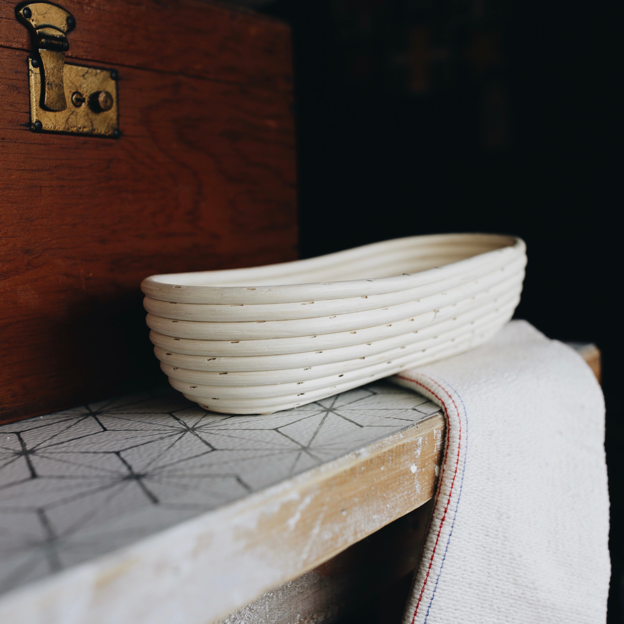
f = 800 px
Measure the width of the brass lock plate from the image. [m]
The physical width of the brass lock plate comes out to 0.069 m.
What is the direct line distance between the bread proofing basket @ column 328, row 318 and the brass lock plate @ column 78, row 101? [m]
The estimated distance from the brass lock plate @ column 78, row 101 to the bread proofing basket @ column 328, row 318 is 0.264 m.
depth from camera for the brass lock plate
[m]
From the look of it, the brass lock plate is 0.622 m from the camera.
